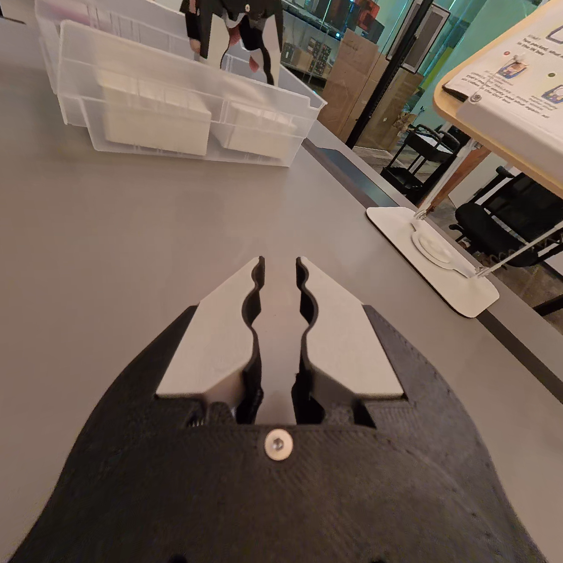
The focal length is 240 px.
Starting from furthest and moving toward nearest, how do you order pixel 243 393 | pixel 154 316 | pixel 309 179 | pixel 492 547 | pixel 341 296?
pixel 309 179 → pixel 154 316 → pixel 341 296 → pixel 243 393 → pixel 492 547

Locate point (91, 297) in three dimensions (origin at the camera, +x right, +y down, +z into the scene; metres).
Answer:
(-0.129, 0.011, 0.160)

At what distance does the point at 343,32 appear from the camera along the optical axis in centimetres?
463.8

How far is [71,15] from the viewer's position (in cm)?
28.9

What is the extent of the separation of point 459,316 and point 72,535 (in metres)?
0.387

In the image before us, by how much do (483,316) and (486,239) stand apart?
145.6 cm

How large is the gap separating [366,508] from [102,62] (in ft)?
1.030

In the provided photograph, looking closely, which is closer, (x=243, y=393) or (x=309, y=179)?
(x=243, y=393)

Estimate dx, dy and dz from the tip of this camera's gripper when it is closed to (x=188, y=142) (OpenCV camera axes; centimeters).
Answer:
(-11.2, -15.1, 12.9)

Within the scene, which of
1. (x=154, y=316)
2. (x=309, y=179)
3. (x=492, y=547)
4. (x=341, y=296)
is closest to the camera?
(x=492, y=547)

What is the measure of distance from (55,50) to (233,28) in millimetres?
215

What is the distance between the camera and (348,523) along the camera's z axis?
0.040 m

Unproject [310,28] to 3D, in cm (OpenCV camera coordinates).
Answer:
(52.7, -462.5, 430.9)

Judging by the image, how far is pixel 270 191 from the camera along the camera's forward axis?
1.090ft

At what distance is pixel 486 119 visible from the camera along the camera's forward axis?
279 mm

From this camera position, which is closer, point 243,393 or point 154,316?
point 243,393

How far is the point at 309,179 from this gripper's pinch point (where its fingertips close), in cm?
30.1

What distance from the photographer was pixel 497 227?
154.4cm

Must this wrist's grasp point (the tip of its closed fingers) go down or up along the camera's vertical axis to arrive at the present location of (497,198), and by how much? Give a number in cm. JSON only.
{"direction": "up", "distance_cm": 57.4}

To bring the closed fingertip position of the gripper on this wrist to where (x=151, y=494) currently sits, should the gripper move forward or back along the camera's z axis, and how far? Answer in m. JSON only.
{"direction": "back", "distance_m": 0.110}

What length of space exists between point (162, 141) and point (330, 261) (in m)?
0.237

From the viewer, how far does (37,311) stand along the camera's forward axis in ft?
0.473

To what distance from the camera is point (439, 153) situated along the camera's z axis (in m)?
1.588

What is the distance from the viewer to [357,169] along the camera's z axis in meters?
0.526

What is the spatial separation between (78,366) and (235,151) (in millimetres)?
304

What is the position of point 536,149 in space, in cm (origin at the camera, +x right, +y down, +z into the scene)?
(27.2, -14.0, 25.2)

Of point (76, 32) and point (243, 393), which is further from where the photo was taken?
point (76, 32)
